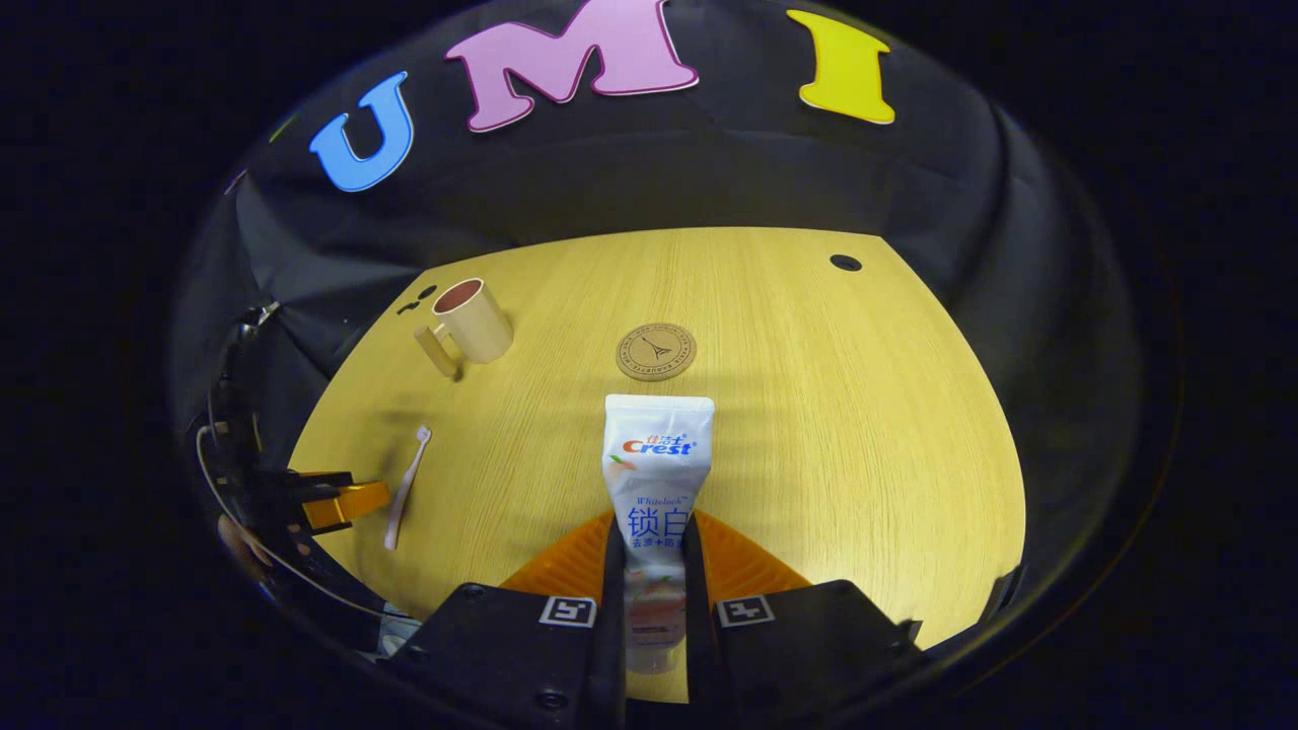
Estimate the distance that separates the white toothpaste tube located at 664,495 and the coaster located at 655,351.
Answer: The segment joining the white toothpaste tube located at 664,495 and the coaster located at 655,351 has a length of 27.0 cm.
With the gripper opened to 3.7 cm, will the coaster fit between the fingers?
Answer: no
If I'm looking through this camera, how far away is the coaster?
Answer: From the viewpoint of this photo, the coaster is 37.3 cm away.
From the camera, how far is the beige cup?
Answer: The beige cup sits 34.7 cm from the camera.
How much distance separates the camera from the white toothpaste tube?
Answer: The distance between the lens and the white toothpaste tube is 11.6 cm.
